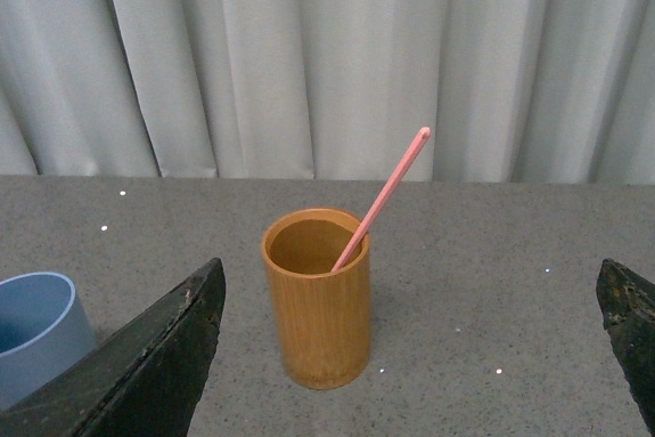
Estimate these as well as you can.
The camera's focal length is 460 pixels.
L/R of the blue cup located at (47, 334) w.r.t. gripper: Left
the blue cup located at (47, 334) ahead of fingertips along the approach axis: 5in
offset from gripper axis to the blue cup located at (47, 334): Left: 9in / down: 7in
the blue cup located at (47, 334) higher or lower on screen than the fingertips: Lower
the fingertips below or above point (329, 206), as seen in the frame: Below
